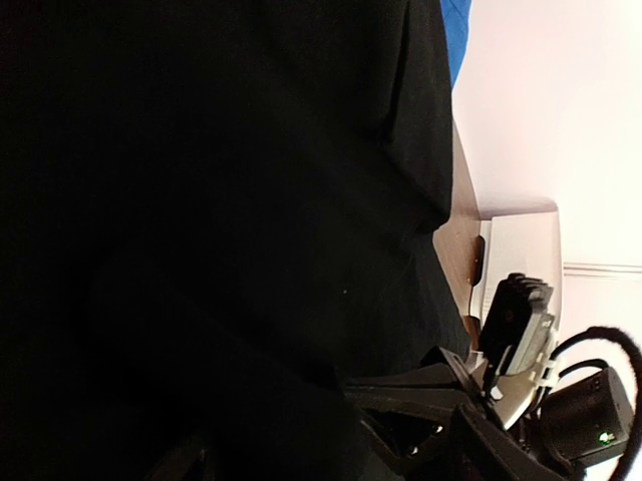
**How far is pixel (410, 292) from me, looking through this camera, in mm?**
271 mm

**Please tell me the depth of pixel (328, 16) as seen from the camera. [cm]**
10.9 cm

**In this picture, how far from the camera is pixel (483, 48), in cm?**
34.6 cm

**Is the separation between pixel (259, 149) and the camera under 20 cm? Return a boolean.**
true

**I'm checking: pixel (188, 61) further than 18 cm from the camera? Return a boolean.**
false

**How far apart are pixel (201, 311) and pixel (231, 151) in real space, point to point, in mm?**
55 mm

